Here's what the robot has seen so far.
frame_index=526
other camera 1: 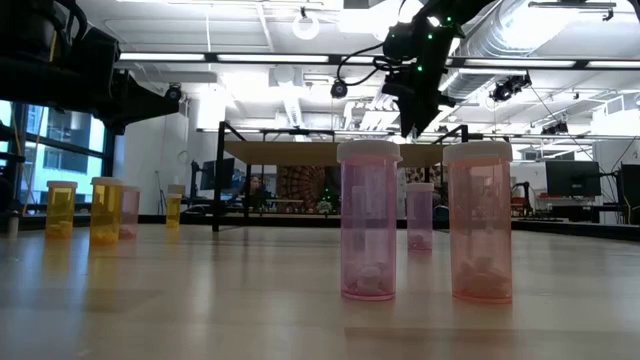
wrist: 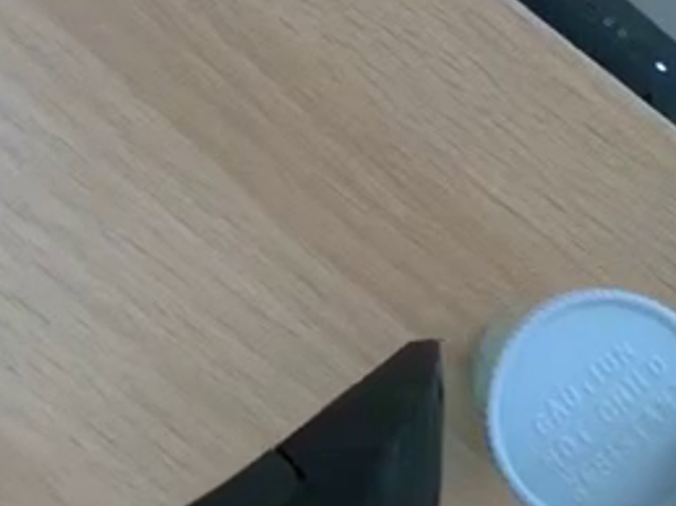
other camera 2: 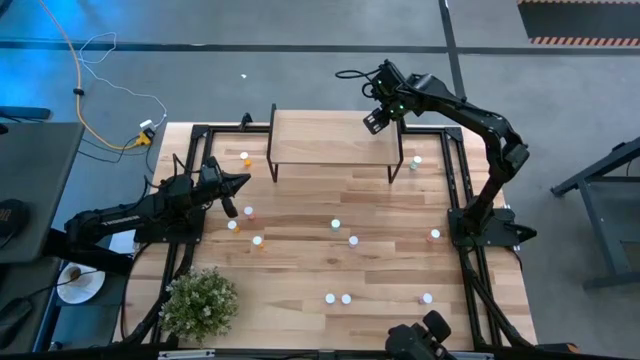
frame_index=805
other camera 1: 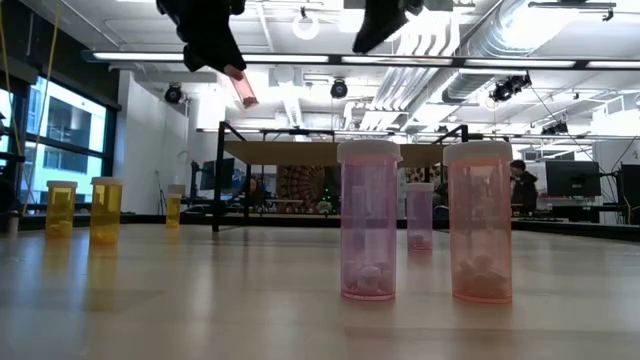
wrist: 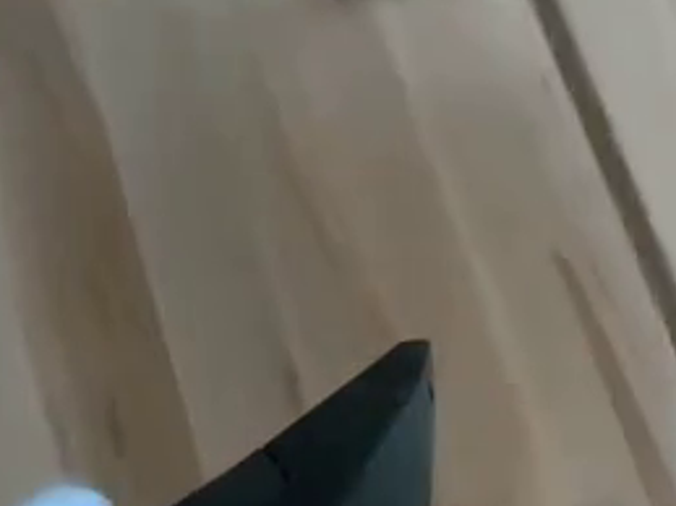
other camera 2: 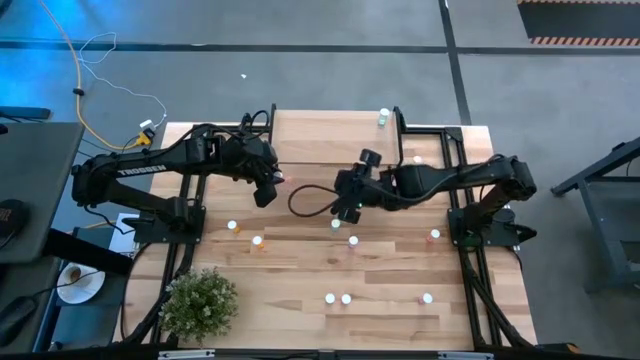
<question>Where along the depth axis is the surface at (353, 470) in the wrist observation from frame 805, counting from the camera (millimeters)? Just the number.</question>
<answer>72</answer>
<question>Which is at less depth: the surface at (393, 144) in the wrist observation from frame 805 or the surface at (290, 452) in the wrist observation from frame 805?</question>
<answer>surface at (290, 452) in the wrist observation from frame 805</answer>
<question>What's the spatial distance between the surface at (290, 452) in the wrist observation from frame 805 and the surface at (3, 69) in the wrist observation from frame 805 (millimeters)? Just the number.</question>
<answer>318</answer>
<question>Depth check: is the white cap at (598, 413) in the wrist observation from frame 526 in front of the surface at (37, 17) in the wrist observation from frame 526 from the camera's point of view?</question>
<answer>yes</answer>
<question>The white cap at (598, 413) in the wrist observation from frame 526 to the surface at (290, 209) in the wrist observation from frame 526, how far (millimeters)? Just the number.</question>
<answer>81</answer>
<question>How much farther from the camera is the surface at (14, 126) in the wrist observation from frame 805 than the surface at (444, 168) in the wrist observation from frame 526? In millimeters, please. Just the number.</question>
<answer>199</answer>
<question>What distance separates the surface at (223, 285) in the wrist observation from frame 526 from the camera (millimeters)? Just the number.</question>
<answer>153</answer>
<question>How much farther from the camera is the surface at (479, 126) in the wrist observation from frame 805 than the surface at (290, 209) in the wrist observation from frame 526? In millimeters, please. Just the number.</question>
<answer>255</answer>
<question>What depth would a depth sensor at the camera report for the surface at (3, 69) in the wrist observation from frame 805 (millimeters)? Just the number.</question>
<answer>356</answer>
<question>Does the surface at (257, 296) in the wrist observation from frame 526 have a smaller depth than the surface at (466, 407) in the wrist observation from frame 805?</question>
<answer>yes</answer>
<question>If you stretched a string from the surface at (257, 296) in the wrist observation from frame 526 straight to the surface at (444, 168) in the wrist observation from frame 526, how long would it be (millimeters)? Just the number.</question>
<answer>40</answer>
